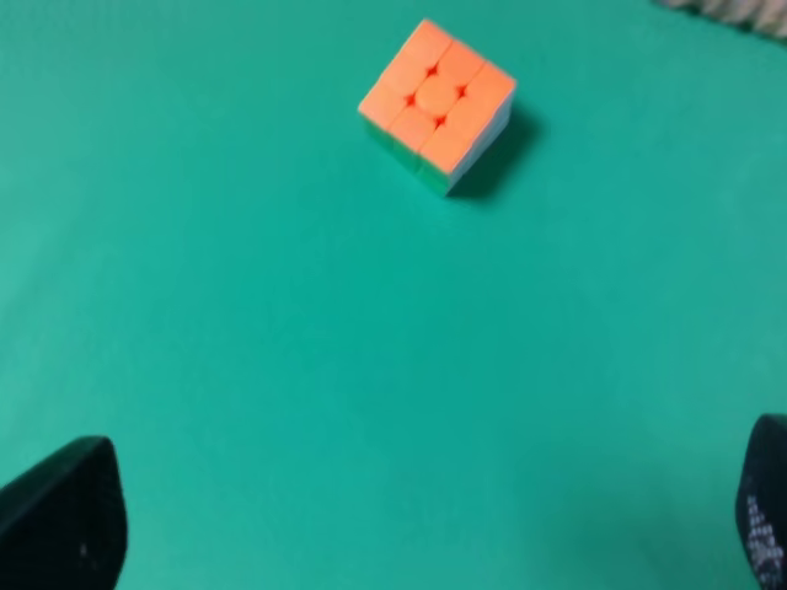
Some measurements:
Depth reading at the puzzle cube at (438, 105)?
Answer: I'd estimate 36.7 cm.
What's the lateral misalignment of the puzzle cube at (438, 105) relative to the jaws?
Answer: 1.7 cm right to line up with the puzzle cube at (438, 105).
